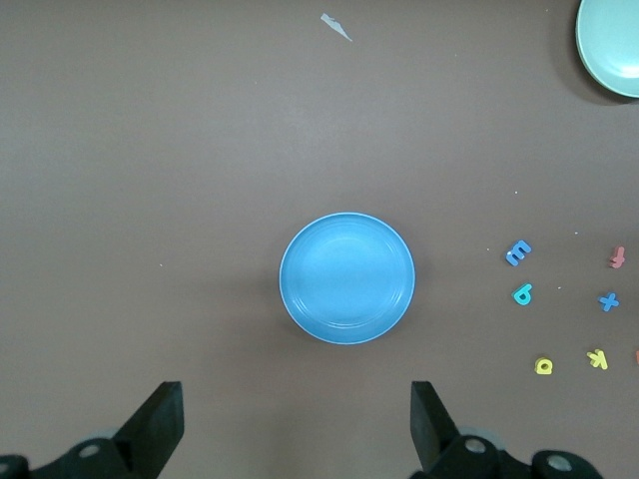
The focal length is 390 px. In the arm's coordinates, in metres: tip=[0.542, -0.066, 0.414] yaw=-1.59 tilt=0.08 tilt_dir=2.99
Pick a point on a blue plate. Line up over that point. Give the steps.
Blue plate: pixel (346, 269)
Spot straight below the gripper: (318, 238)
Gap right in the picture ≈ 0.041 m
Gap up in the picture ≈ -0.048 m
Picture right, in the arm's axes = (cos(yaw), sin(yaw)) = (cos(-1.59), sin(-1.59)) = (-0.019, -1.000)
Picture up, in the arm's axes = (-sin(yaw), cos(yaw)) = (1.000, -0.019)
Move = gap right × picture right + gap up × picture up = 0.041 × (-0.019, -1.000) + (-0.048) × (1.000, -0.019) = (-0.049, -0.040) m
Target = tip + move = (0.542, -0.066) + (-0.049, -0.040) = (0.493, -0.106) m
Length of the move = √((-0.049)² + (-0.040)²) = 0.063 m
Lined up already (within 0.02 m)? 0.063 ≥ 0.02, so no
